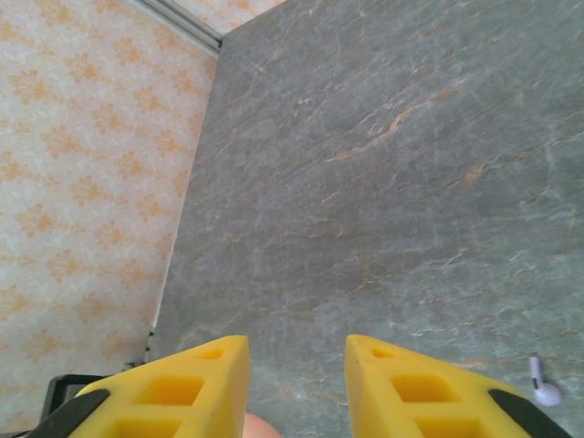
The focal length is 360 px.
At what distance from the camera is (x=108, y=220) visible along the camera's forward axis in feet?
2.263

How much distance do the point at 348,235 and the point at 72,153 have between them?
534 mm

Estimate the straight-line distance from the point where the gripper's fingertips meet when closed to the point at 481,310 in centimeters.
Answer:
26.9

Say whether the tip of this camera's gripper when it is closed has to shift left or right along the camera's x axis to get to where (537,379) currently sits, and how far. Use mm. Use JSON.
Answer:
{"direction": "right", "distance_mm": 178}

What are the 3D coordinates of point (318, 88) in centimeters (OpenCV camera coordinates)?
(3.2, -18.4, 51.6)

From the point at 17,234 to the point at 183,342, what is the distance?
1.086ft

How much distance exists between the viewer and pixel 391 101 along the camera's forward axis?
1.385ft

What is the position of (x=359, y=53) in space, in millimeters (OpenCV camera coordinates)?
(86, -218, 476)

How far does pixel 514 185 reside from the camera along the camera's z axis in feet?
1.017

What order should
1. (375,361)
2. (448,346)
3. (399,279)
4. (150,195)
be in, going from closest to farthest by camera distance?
(375,361) < (448,346) < (399,279) < (150,195)

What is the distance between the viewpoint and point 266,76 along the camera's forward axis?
24.28 inches

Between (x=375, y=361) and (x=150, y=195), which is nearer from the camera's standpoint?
(x=375, y=361)

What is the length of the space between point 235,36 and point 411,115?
1.615 feet

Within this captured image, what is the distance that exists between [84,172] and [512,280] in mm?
691

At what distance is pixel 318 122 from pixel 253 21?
1.111 ft

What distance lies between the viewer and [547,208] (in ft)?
0.947

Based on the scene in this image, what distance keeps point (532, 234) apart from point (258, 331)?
0.342m

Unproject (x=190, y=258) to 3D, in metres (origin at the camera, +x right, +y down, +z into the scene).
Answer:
(-0.192, 0.078, 0.648)

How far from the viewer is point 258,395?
456mm

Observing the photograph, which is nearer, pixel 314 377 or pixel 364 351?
pixel 364 351

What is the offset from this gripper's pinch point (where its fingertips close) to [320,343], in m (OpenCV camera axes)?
(0.029, 0.112, 0.317)

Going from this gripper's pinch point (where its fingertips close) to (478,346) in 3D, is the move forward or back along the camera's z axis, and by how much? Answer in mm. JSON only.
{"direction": "forward", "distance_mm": 206}

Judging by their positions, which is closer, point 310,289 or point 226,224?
point 310,289

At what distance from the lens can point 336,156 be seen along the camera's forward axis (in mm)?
461

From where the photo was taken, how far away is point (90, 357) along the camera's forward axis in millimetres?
679

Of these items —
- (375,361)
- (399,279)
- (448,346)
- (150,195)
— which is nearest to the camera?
(375,361)

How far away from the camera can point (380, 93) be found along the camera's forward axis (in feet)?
1.431
